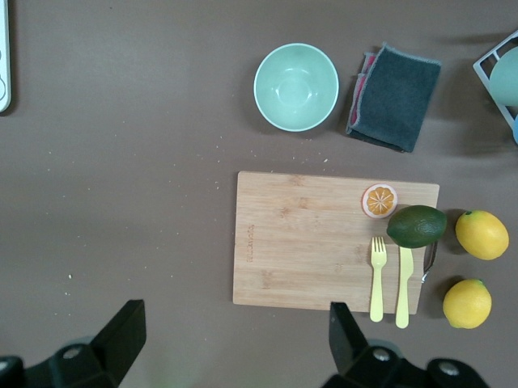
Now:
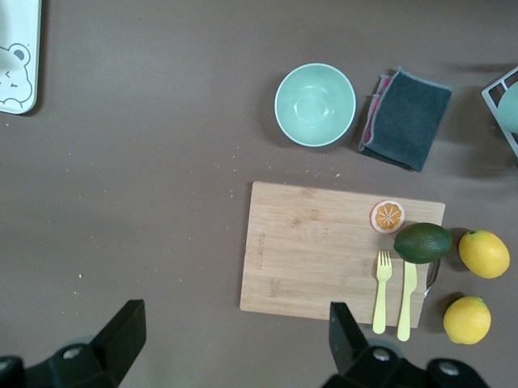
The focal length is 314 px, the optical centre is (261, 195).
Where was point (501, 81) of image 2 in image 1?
[493, 51]
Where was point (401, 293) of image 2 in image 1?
[398, 279]
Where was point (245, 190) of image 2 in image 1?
[231, 181]
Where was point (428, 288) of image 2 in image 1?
[426, 273]
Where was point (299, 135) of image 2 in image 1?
[282, 120]
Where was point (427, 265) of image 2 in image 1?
[423, 249]
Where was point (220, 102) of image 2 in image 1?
[199, 90]
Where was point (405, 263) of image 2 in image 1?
[400, 248]
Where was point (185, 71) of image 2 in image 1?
[161, 60]
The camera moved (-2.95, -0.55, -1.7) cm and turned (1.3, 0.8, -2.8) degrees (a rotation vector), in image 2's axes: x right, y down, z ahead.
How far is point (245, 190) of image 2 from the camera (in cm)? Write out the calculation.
Same point in image 1: (231, 181)
Lens distortion: small
Without the rotation = (231, 181) rotated by (-1.3, -0.8, 2.8) degrees = (227, 187)
Shift in x = 227 - 245 = -18 px
Pixels from centre = 227 - 261 = -34 px
Depth = (focal length * move right - pixels from centre * move ahead) / shift = (314 * (-2.95) - (-34) * (-1.7)) / (-18) = (-926.3 - 57.8) / (-18) = -984.1 / (-18) = 54.7 cm
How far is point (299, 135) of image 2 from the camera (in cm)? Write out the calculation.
Same point in image 1: (282, 120)
Lens distortion: small
Without the rotation = (282, 120) rotated by (-1.3, -0.8, 2.8) degrees = (281, 129)
Shift in x = 281 - 299 = -18 px
Pixels from centre = 281 - 261 = 20 px
Depth = (focal length * move right - pixels from centre * move ahead) / shift = (314 * (-2.95) - 20 * (-1.7)) / (-18) = (-926.3 - (-34)) / (-18) = -892.3 / (-18) = 49.6 cm
